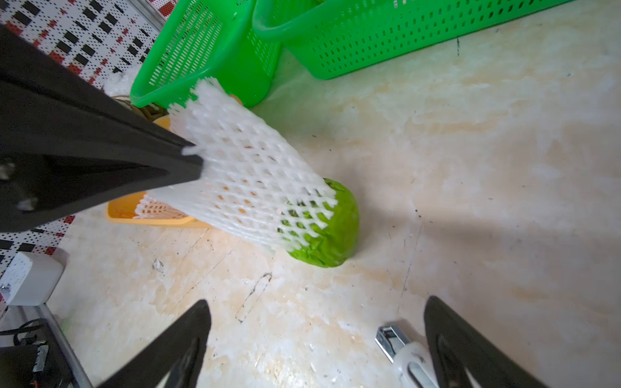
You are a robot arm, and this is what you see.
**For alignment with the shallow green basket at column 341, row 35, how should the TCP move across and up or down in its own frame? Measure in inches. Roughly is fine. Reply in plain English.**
The sideways and vertical offset from the gripper's axis to the shallow green basket at column 341, row 35 is 1 in right and 5 in up.

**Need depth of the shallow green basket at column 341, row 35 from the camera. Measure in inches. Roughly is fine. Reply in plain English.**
It's roughly 9 in from the lens.

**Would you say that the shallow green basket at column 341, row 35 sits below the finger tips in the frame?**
No.

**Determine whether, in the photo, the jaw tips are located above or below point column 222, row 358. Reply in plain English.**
In the photo, the jaw tips are above point column 222, row 358.

